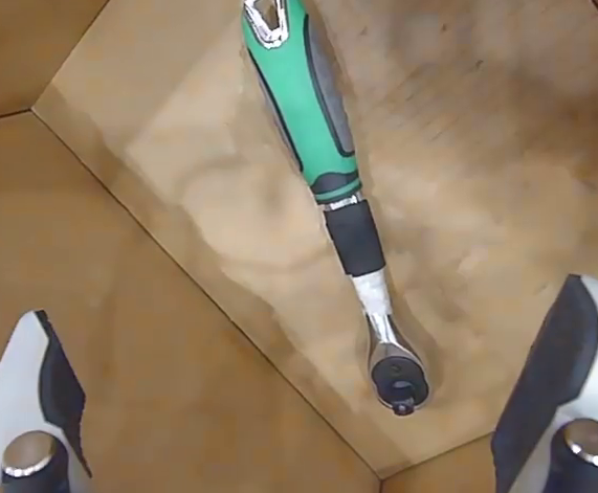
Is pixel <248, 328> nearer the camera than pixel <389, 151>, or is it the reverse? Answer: pixel <389, 151>
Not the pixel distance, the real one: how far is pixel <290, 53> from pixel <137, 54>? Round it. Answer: roughly 8 centimeters
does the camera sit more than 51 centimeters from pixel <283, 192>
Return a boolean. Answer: false
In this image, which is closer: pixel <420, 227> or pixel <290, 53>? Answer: pixel <290, 53>
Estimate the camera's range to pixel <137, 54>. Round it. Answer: roughly 24 centimeters
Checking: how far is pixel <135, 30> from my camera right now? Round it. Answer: roughly 24 centimeters
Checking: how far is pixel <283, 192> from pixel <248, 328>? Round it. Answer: roughly 8 centimeters
